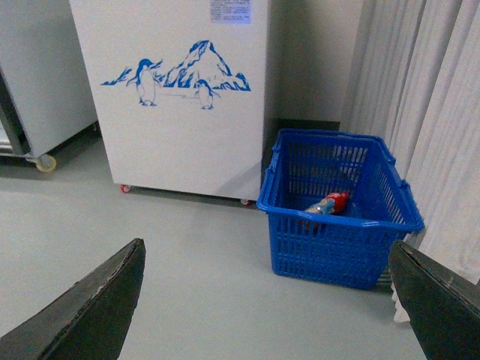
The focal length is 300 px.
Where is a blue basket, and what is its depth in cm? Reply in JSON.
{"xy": [342, 249], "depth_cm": 66.8}
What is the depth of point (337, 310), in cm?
69.6
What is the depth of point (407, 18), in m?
0.693
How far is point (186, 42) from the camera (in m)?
0.717
